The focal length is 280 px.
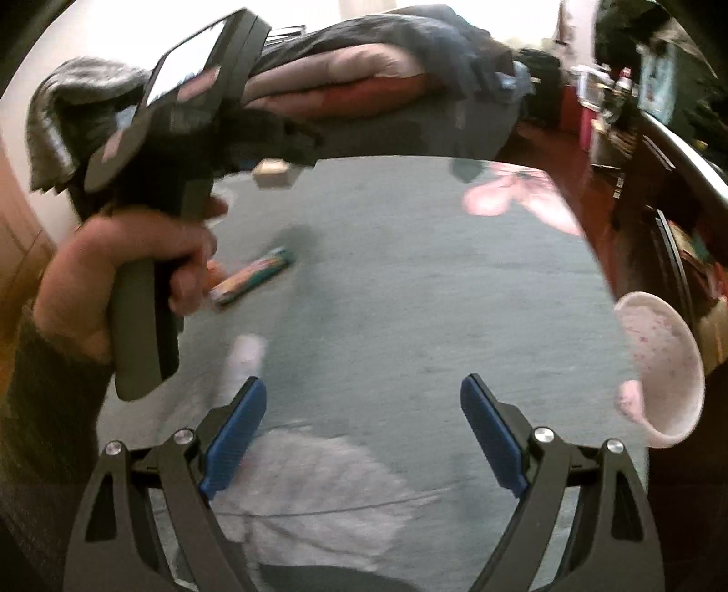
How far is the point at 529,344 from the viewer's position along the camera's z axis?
16.2 cm

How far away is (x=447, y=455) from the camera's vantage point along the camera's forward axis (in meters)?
0.131

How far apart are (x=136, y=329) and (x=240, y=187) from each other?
34.3 cm

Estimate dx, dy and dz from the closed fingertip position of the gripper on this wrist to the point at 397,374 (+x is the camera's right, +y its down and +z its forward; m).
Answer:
(0.018, 0.007, 0.036)

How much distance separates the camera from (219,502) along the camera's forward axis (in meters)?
0.123

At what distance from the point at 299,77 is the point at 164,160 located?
62.5 centimetres

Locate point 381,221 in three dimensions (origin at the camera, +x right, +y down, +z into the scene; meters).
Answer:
(0.015, -0.077, 0.258)

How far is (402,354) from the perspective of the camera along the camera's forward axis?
0.566 feet

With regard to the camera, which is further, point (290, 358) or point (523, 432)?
point (290, 358)

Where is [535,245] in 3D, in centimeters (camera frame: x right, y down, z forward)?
(15.3, -5.1, 21.5)

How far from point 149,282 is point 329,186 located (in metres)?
0.261

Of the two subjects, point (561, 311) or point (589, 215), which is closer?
point (561, 311)

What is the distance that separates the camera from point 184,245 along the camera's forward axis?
0.104 meters

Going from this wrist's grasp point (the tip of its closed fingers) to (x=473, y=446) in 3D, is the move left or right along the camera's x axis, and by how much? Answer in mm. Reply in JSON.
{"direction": "right", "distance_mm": 58}

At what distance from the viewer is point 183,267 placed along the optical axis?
112 mm

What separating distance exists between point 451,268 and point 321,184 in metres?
0.205

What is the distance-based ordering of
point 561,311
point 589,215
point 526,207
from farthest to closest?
1. point 589,215
2. point 526,207
3. point 561,311

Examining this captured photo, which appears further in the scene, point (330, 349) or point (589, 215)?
point (589, 215)

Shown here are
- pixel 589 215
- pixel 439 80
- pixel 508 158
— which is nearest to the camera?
pixel 439 80

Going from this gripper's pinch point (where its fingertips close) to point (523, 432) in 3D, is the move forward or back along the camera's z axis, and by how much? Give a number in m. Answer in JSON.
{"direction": "back", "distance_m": 0.058}

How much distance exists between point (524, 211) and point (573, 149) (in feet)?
7.279

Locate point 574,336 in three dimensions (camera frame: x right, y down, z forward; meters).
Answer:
(0.149, 0.024, 0.157)

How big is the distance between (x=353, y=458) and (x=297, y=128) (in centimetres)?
18.4

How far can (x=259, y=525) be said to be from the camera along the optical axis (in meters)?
0.114

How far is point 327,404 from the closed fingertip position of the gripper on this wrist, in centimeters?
4.5

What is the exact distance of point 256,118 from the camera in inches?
3.99

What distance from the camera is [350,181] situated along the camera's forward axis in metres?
0.316
